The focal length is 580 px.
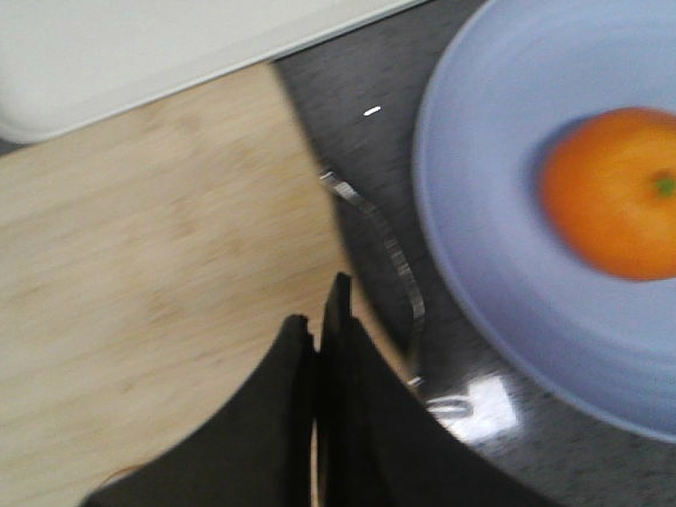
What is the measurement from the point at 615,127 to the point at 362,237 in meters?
0.12

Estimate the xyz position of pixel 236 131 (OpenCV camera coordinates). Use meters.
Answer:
(-0.049, -0.059, 0.277)

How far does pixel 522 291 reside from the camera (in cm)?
27.4

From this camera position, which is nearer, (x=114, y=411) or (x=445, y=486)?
(x=445, y=486)

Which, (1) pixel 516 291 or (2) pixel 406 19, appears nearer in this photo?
(1) pixel 516 291

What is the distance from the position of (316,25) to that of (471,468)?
0.27m

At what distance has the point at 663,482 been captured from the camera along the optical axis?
26.2cm

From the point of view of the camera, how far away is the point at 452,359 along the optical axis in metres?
0.28

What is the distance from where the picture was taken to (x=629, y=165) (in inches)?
8.67

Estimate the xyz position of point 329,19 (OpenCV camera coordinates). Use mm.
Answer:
(-5, -121, 293)

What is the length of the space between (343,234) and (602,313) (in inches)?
4.90

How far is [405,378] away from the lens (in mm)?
271

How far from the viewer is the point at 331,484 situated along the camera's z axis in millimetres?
96

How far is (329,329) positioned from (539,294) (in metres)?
0.18

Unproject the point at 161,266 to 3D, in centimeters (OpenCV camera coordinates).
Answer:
(-8.4, 0.6, 27.4)

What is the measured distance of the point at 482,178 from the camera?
11.09 inches

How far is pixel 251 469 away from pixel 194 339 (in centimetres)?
21.1

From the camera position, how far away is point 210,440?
0.242ft

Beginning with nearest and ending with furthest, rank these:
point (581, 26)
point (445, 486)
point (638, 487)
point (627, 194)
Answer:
point (445, 486) → point (627, 194) → point (638, 487) → point (581, 26)

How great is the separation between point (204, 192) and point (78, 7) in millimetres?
134

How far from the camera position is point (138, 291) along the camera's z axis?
0.896ft

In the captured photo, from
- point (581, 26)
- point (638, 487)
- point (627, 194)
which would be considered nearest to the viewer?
point (627, 194)

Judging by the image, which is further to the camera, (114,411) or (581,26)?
(581,26)
